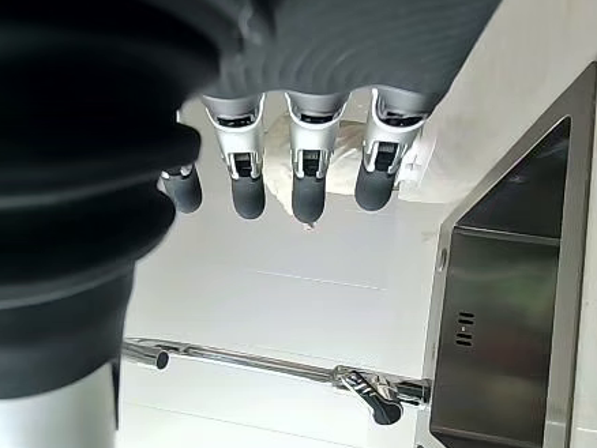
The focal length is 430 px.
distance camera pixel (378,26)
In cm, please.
Approx. 7.6 cm

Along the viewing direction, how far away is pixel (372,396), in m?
Approx. 0.535 m

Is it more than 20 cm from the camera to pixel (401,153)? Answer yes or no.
No

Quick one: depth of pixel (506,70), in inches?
Approx. 20.9 in

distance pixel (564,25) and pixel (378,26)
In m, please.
Approx. 0.390 m

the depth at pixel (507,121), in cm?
Approx. 48.7 cm

